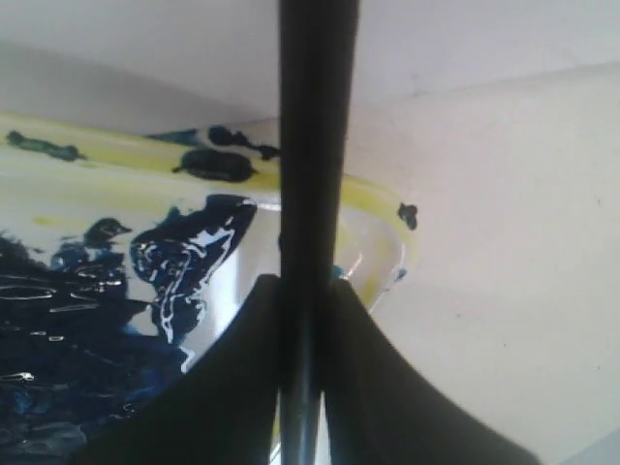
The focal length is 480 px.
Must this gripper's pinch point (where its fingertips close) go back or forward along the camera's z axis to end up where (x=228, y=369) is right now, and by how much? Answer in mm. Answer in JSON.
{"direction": "back", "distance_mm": 42}

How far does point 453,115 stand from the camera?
4.92 inches

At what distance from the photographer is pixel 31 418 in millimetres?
166

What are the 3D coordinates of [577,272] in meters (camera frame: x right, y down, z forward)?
(0.110, 0.025, 0.197)

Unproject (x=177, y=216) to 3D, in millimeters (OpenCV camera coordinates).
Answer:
(-33, 1, 122)

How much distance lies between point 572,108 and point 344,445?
0.358ft

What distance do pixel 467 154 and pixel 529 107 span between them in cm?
2.0

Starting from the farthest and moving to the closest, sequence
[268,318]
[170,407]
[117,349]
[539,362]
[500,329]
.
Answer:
[539,362]
[500,329]
[117,349]
[268,318]
[170,407]

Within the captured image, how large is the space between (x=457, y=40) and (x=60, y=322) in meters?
0.129

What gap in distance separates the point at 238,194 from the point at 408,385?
0.064 meters

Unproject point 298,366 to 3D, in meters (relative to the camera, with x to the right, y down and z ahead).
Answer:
(-0.003, 0.039, 0.121)

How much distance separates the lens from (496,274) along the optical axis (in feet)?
0.597

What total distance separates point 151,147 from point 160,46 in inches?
0.81

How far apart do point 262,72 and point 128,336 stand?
0.309ft

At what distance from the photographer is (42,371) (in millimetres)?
150

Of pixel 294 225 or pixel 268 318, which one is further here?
pixel 294 225

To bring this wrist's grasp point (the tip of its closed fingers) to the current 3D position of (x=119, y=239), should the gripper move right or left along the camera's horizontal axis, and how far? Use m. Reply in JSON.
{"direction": "left", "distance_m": 0.048}

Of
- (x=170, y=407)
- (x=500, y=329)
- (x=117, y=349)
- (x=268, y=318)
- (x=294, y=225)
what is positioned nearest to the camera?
(x=170, y=407)

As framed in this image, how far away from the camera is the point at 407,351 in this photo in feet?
0.675

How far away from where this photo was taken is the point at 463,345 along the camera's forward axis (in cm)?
21.6

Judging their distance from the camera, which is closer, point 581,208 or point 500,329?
point 581,208

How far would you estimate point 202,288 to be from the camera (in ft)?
0.467

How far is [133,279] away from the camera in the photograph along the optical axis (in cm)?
13.2

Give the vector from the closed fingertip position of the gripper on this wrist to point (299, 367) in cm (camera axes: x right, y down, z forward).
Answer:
(-0.2, 0.8, 0.1)

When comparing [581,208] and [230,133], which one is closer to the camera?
[230,133]

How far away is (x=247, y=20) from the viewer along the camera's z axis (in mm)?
95

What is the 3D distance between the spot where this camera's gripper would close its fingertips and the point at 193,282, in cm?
4.0
